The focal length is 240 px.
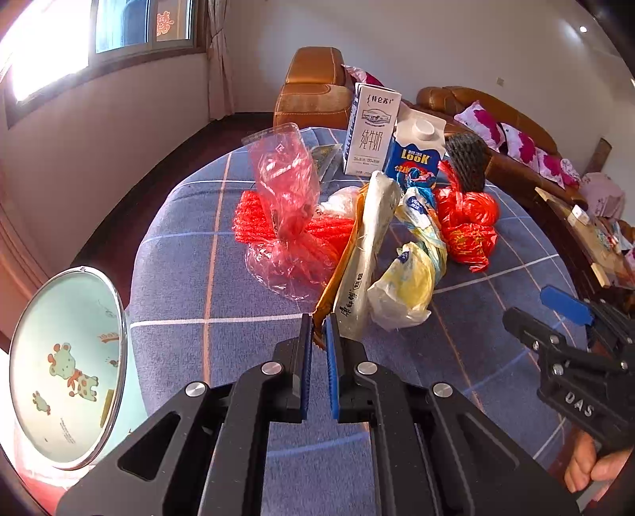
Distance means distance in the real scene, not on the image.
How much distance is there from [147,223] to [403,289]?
4.592 ft

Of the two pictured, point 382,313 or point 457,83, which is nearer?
point 382,313

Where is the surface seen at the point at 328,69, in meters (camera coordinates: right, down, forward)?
(0.055, -0.987, 0.983)

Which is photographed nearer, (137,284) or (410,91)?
(137,284)

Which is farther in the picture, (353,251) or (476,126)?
(476,126)

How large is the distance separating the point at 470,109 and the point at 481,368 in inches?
93.82

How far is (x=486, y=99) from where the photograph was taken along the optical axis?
1.597 meters

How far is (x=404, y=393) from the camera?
6.3 cm

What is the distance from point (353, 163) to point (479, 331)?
0.842 ft

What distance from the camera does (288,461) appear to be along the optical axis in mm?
100

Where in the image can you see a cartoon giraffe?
(67, 365)

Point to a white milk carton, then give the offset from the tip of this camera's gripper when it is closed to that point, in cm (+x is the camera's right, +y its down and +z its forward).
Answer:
(371, 131), offset (6.9, -20.1, 15.0)

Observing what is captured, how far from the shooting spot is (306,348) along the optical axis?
0.090 meters

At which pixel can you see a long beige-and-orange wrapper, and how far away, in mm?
(369, 237), 144 mm

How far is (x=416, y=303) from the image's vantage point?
0.130 m

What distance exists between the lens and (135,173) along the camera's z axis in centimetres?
113.3

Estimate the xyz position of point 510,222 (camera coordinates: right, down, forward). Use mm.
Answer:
(307, -60, 297)

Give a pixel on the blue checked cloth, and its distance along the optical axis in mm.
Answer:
[178, 278], 175 mm

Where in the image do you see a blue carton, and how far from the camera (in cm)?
(416, 150), 27.6 cm

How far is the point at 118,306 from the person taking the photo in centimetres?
16.0

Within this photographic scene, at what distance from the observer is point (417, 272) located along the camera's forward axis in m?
0.139

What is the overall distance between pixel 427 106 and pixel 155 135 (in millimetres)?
2269

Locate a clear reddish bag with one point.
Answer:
(286, 206)
